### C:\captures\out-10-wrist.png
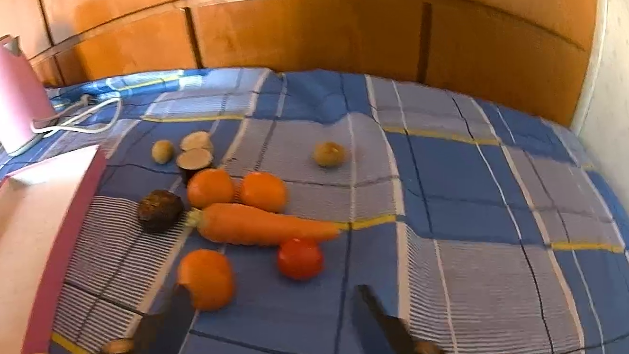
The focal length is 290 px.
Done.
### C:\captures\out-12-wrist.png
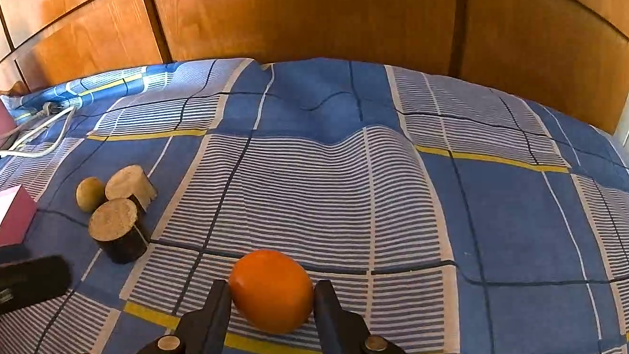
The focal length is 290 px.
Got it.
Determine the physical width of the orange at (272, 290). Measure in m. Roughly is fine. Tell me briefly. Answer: About 0.04 m across.
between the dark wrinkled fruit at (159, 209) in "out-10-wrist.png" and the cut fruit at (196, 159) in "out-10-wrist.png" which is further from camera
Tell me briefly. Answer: The more distant is the cut fruit.
